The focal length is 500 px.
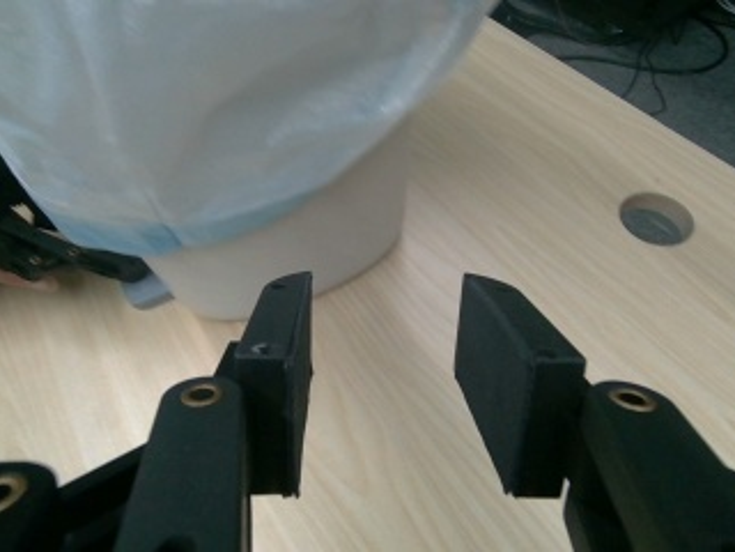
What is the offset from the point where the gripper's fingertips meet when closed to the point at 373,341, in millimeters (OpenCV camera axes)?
(1, 36, 214)

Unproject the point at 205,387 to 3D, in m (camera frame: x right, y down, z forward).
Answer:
(-0.023, 0.016, 0.069)

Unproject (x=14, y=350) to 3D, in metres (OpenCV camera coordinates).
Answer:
(-0.244, 0.052, 0.329)

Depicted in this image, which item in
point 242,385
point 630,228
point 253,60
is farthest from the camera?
point 630,228

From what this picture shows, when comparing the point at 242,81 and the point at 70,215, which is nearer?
the point at 242,81

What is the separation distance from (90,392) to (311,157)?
224 millimetres

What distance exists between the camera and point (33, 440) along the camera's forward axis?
29.5 cm

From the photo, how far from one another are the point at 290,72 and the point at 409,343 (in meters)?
0.194

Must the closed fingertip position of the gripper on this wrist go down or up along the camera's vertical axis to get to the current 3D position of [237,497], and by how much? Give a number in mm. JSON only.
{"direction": "down", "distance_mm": 16}

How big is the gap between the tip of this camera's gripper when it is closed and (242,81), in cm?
10.7

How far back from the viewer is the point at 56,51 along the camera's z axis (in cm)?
14.5

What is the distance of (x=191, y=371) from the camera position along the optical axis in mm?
319

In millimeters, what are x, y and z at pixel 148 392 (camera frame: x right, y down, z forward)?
(-141, 75, 312)

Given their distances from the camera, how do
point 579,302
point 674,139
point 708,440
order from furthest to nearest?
point 674,139
point 579,302
point 708,440

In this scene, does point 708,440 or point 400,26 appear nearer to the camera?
point 400,26

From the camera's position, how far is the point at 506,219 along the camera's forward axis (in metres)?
0.378

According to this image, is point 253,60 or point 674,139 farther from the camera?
point 674,139

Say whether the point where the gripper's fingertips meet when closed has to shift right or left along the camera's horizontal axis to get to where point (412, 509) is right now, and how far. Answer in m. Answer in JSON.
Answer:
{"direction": "right", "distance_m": 0.022}

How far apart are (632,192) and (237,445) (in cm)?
40.2

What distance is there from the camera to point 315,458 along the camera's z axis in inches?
11.30

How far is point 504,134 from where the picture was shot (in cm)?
42.6

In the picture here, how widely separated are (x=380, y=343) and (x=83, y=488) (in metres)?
0.270

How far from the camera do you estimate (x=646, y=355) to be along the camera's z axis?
0.316 metres

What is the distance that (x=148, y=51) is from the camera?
15.0cm

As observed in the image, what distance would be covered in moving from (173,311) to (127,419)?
0.078m

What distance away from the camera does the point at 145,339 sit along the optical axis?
332mm

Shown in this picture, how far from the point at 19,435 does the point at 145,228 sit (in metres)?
0.188
